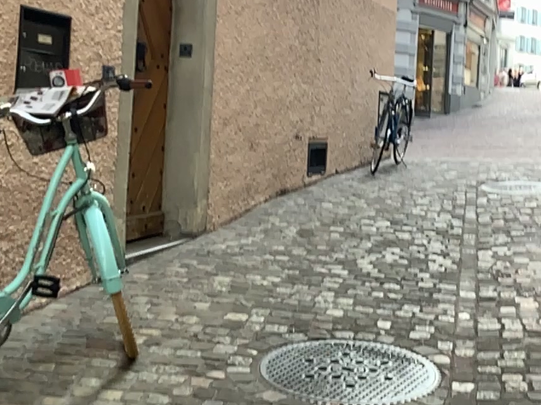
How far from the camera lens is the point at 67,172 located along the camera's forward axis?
379 cm

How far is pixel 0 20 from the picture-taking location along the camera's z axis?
13.4 feet

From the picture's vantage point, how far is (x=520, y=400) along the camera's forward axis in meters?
3.63

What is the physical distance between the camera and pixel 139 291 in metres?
5.02

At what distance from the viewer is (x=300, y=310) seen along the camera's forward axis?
186 inches

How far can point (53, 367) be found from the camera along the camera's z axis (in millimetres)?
3841

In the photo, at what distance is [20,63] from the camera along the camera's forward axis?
420 centimetres
